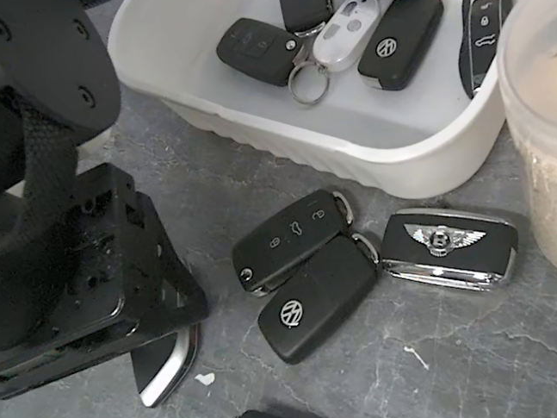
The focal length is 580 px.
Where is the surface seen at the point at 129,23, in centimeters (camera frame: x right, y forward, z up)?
(-8.6, 37.7, 10.5)

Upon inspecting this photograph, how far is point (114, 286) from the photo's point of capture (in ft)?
0.780

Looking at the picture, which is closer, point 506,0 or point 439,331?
point 439,331

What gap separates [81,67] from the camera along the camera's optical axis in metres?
0.185

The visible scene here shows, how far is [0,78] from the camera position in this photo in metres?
0.164

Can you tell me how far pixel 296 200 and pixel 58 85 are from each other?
18.4 centimetres

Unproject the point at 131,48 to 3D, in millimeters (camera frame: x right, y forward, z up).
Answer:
(-85, 376, 91)

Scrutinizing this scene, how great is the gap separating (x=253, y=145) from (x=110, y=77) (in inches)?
6.67

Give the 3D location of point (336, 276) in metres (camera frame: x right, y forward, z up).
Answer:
(0.031, 0.293, -0.032)

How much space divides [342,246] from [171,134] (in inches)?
6.66

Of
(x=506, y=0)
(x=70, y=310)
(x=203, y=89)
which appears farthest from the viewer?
(x=203, y=89)

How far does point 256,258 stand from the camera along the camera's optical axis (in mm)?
318

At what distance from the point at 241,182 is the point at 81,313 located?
14.9 centimetres

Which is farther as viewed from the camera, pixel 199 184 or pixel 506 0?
pixel 199 184

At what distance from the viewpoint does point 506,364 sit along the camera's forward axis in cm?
24.9

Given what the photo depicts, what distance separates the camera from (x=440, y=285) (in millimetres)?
280

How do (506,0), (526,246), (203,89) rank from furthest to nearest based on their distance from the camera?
(203,89) → (506,0) → (526,246)

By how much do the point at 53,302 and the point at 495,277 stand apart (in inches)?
7.25

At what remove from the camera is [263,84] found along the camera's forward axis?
394mm

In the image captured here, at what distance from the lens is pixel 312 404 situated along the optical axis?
0.288 meters

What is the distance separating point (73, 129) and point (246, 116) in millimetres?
121

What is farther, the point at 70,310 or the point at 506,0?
the point at 506,0

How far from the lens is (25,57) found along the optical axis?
16.9 cm
